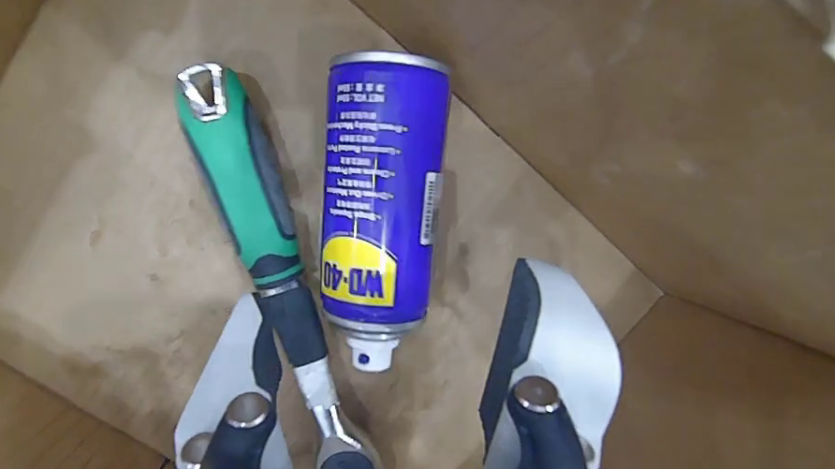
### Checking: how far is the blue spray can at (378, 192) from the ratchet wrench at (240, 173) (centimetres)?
5.4 centimetres

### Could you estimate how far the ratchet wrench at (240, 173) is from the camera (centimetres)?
16.6 centimetres

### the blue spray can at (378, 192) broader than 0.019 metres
yes

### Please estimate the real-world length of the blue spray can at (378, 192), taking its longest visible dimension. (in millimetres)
113 millimetres

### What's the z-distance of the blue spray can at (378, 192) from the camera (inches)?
5.9 inches

